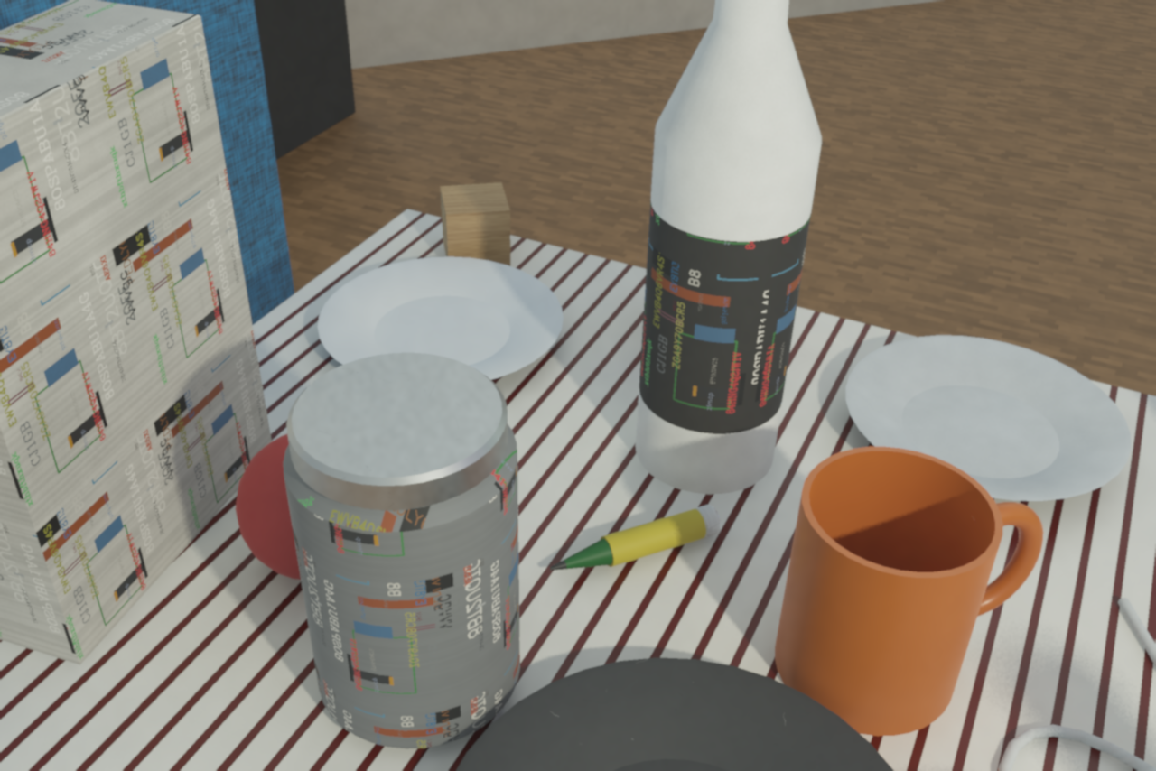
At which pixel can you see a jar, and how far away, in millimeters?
[407,545], 408 millimeters

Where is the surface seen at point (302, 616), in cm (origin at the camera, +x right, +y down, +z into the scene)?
(-12.7, 10.6, 53.8)

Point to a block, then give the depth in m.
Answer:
(476, 222), 0.781 m

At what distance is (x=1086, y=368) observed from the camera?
2.041m

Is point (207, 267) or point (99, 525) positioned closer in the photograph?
point (99, 525)

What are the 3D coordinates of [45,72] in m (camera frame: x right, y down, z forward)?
(-0.200, -0.118, 0.439)

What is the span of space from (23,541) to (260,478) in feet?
0.325

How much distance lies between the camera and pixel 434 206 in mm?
2495

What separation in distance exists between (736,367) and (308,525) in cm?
23.6

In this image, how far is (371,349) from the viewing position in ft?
2.310

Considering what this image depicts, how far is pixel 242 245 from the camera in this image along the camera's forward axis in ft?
2.987

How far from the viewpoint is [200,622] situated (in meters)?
0.533

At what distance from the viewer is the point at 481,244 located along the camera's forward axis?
0.791 metres

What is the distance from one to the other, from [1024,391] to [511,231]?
1.800 m

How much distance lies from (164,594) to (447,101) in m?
2.563

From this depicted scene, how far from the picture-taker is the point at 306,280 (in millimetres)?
2232

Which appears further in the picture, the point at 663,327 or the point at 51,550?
the point at 663,327

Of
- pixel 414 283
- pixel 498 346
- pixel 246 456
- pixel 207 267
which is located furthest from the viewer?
pixel 414 283

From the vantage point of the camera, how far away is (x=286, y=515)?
1.690ft
